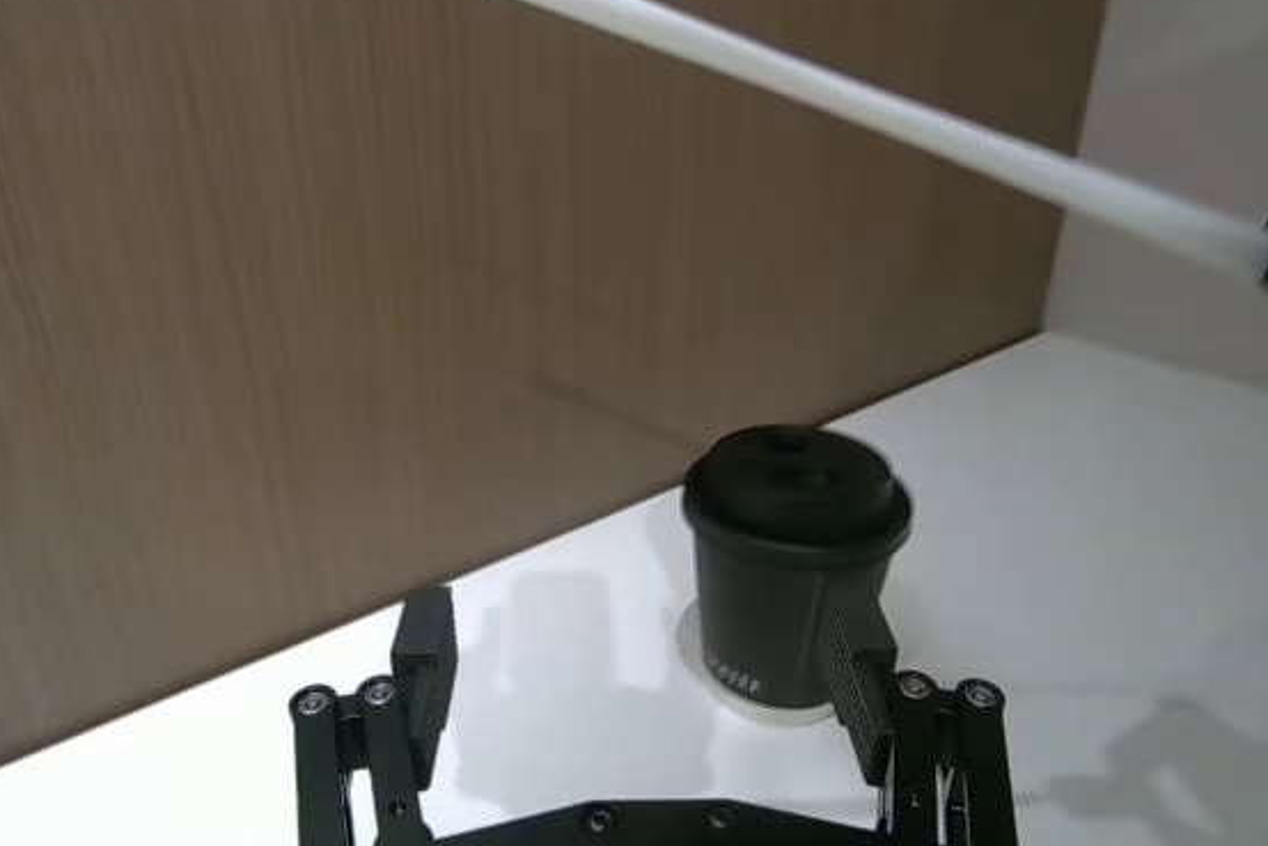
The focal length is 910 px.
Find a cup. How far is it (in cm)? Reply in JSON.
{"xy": [794, 597], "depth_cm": 32.1}
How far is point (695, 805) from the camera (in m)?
0.120
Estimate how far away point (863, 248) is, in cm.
55.1
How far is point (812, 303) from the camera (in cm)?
54.2
